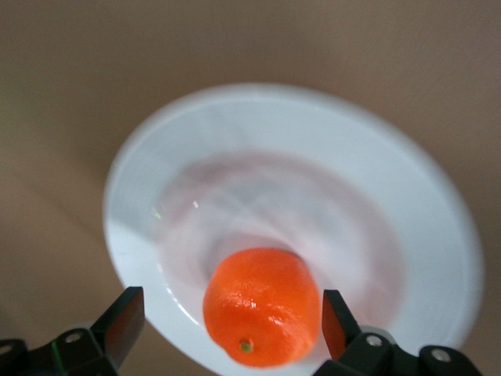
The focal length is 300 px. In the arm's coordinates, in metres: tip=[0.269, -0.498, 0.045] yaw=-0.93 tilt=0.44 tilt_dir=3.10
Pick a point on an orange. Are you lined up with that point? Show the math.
Orange: at (262, 306)
Spot straight below the gripper: (234, 304)
Gap right in the picture ≈ 0.016 m
Gap up in the picture ≈ 0.001 m
Picture right, in the arm's axes = (cos(yaw), sin(yaw)) = (cos(-0.93), sin(-0.93)) = (0.598, -0.802)
Picture up, in the arm's axes = (-sin(yaw), cos(yaw)) = (0.802, 0.598)
Move = gap right × picture right + gap up × picture up = 0.016 × (0.598, -0.802) + 0.001 × (0.802, 0.598) = (0.010, -0.012) m
Goal = tip + move = (0.269, -0.498) + (0.010, -0.012) = (0.279, -0.510) m
Distance to move = √(0.010² + (-0.012)²) = 0.016 m
Lined up (within 0.02 m)? 0.016 < 0.02, so yes
